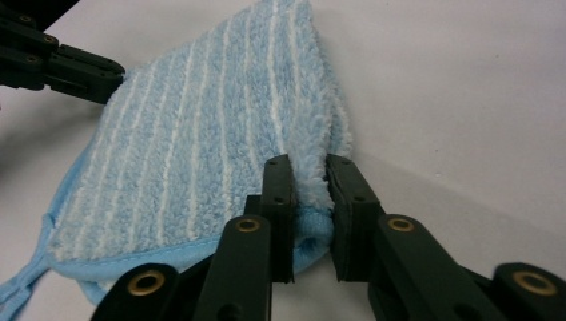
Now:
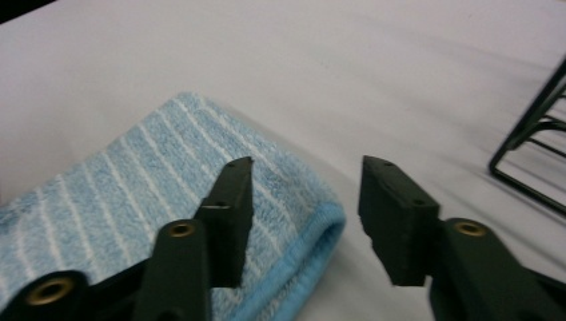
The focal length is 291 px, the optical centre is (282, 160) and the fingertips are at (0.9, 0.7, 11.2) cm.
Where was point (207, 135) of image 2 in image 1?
[272, 49]
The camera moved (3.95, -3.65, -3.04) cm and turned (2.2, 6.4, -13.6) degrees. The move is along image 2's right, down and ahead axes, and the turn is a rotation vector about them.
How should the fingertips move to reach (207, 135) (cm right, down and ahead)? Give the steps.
Match in image 1: (272, 49)
Lens distortion: small
With the camera's turn undone = (272, 49) rotated by (-2.2, -6.4, 13.6) degrees = (265, 58)
Shift in y = 58 - 135 = -77 px
Pixels from centre = 58 - 160 = -102 px
Depth = (focal length * move down - pixels from centre * move ahead) / shift = (291 * (-3.65) - (-102) * (-3.04)) / (-77) = (-1062.15 - 310.08) / (-77) = -1372.23 / (-77) = 17.8 cm
Right of the camera = (x - centre x) * depth / focal length = (207 - 282) * 17.8 / 291 = -4.6 cm
Down from the camera = (y - centre y) * depth / focal length = (135 - 160) * 17.8 / 291 = -1.5 cm
Offset = (right, down, depth) - fingertips = (-4.6, -1.5, 17.8) - (0.9, 0.7, 11.2) = (-5.5, -2.2, 6.6) cm
Between the fingers? no
